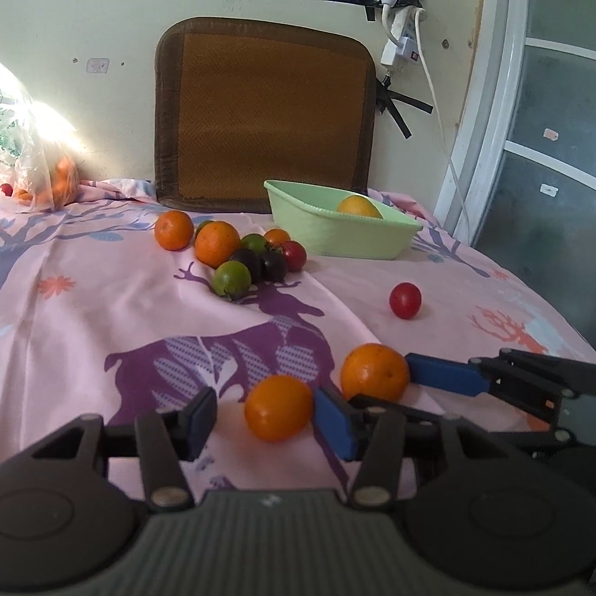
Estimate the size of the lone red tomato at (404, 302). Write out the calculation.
Actual span ≈ 3.2 cm
Edges: (400, 318), (410, 282)
Span in pixels = √((410 - 400)² + (318 - 282)²) = 37 px
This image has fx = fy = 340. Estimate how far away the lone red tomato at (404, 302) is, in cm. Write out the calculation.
Distance from the camera = focal length × actual span / span in pixels = 340 × 3.2 / 37 = 29.4 cm
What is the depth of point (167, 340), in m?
0.199
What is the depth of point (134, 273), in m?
0.260
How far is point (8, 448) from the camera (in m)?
0.114
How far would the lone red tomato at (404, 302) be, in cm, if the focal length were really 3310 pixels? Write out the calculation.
Distance from the camera = focal length × actual span / span in pixels = 3310 × 3.2 / 37 = 286.3 cm
